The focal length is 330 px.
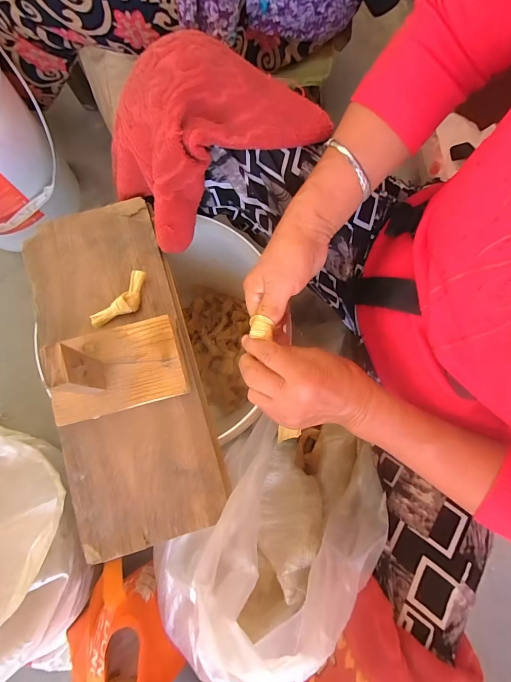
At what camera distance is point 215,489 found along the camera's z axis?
1.162 feet

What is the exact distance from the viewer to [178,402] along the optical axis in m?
0.366

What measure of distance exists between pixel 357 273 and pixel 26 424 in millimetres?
693

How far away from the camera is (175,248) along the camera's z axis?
393mm

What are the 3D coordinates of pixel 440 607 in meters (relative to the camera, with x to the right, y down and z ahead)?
(0.175, 0.253, 0.315)

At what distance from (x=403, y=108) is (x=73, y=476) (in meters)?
0.478

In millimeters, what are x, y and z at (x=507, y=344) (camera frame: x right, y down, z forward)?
(172, 2, 226)

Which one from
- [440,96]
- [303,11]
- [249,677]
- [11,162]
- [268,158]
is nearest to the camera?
[249,677]

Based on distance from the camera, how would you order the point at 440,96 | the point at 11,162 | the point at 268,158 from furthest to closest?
1. the point at 11,162
2. the point at 268,158
3. the point at 440,96

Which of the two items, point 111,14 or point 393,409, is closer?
point 393,409

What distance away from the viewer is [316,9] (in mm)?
452

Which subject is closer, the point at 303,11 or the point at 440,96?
the point at 440,96

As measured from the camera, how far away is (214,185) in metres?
0.381

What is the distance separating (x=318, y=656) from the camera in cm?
24.1

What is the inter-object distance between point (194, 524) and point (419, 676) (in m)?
0.231

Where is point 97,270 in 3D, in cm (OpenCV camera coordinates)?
(-18.7, -8.3, 39.3)

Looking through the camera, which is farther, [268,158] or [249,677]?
[268,158]

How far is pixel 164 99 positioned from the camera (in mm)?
299

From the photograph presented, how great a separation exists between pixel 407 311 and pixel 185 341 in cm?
23.9

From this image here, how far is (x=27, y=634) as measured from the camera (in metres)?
0.380

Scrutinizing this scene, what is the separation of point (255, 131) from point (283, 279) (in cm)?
15.0

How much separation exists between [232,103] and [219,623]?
1.461 feet

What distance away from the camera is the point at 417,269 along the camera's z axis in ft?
0.997
